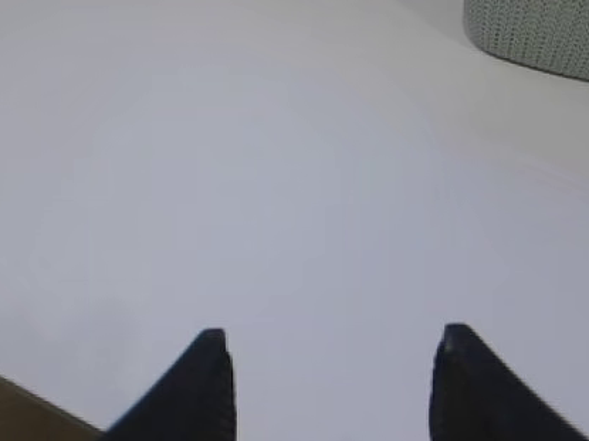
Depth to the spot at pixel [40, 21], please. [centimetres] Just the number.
52.7
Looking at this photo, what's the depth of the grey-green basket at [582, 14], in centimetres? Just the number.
42.6
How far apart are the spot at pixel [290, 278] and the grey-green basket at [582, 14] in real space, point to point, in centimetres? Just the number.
24.7
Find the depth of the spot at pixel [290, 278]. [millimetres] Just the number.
388
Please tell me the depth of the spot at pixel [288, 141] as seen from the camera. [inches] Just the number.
17.7
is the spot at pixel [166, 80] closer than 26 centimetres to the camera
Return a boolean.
false
